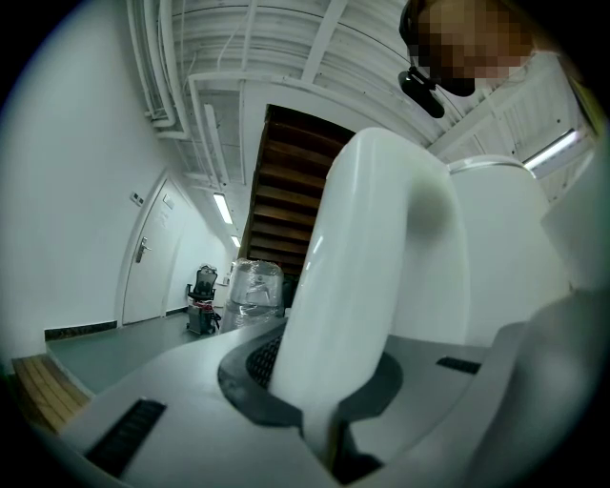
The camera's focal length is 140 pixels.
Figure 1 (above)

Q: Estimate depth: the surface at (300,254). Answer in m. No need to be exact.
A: The camera sees the surface at (300,254) at a depth of 2.5 metres.
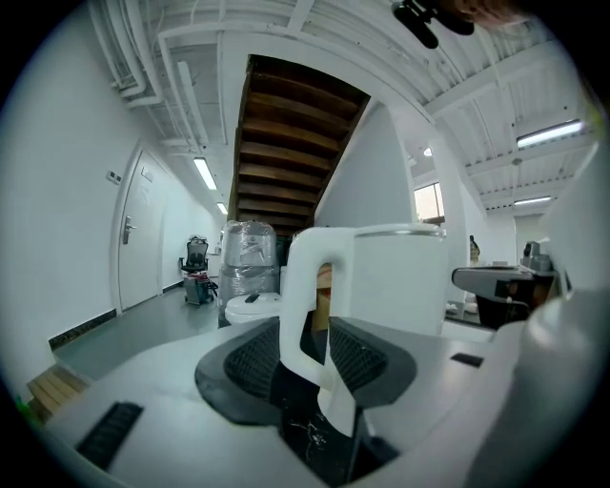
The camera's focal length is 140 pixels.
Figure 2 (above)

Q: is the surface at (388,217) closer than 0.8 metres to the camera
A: no
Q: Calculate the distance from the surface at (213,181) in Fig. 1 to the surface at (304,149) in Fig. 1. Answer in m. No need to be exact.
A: In the real scene, the surface at (213,181) in Fig. 1 and the surface at (304,149) in Fig. 1 are separated by 1.6 metres, point to point.
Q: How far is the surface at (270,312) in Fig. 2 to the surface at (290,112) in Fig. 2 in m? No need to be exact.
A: Going straight from the surface at (270,312) in Fig. 2 to the surface at (290,112) in Fig. 2 covers 1.9 metres.
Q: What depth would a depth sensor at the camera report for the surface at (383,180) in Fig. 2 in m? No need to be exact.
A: The distance from the camera to the surface at (383,180) in Fig. 2 is 1.2 metres.
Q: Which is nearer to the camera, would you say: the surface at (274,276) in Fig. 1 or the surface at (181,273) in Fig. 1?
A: Looking at the surface at (274,276) in Fig. 1 and the surface at (181,273) in Fig. 1, what sits nearer the lens is the surface at (274,276) in Fig. 1.
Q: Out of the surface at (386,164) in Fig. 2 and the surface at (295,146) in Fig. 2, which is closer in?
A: Looking at the surface at (386,164) in Fig. 2 and the surface at (295,146) in Fig. 2, the camera sits closer to the surface at (386,164) in Fig. 2.
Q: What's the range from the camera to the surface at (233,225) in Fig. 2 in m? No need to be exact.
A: The range from the camera to the surface at (233,225) in Fig. 2 is 1.3 metres.
